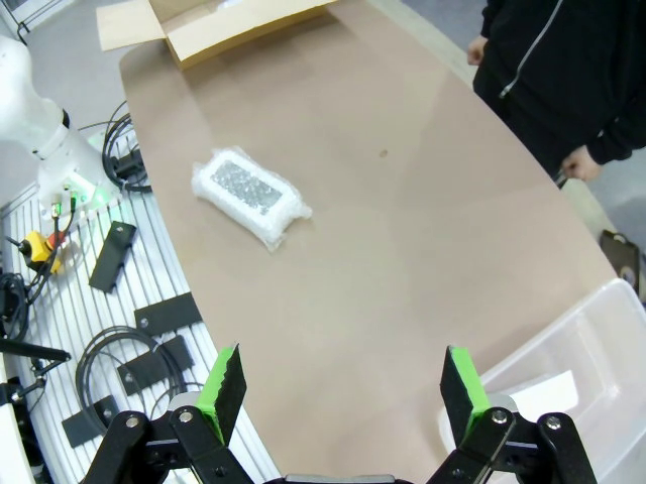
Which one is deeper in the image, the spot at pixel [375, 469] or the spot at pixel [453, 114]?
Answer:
The spot at pixel [453, 114].
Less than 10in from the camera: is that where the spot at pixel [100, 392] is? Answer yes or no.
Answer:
No.
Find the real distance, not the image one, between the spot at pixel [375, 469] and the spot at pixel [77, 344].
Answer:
Approx. 20.0in.
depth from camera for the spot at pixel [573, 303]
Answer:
Approx. 15.3in.
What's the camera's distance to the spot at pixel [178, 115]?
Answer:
Approx. 22.0in.
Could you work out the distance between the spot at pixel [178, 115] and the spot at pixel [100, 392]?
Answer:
Approx. 19.0in.
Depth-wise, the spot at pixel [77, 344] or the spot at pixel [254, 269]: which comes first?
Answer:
The spot at pixel [254, 269].
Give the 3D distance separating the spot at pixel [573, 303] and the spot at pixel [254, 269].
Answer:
Approx. 16.3in.
